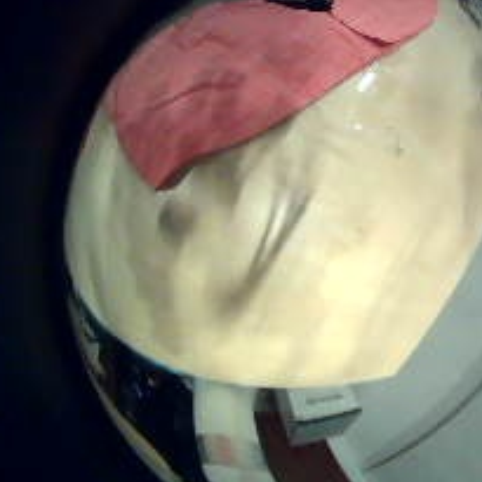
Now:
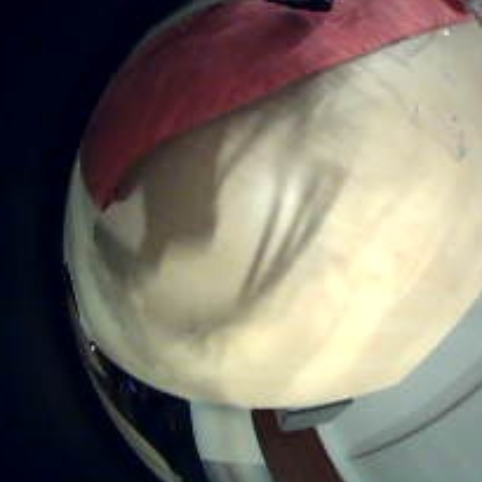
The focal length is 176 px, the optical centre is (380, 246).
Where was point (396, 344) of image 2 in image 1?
[382, 318]
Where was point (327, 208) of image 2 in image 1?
[308, 190]
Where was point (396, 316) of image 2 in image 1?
[374, 284]
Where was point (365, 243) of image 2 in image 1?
[336, 215]
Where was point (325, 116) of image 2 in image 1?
[302, 136]
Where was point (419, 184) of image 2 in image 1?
[370, 172]
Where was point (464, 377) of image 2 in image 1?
[471, 371]
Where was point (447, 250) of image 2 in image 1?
[409, 225]
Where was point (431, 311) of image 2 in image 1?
[410, 285]
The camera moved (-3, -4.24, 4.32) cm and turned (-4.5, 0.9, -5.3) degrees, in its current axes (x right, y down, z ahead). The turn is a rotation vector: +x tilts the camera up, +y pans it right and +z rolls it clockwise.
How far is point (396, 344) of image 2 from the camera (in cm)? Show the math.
In image 1: (382, 318)
Lens distortion: too large to triangulate
Estimated depth ≈ 21.1 cm
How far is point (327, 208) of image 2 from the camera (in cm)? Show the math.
In image 1: (308, 190)
Lens distortion: too large to triangulate
Estimated depth ≈ 8.7 cm
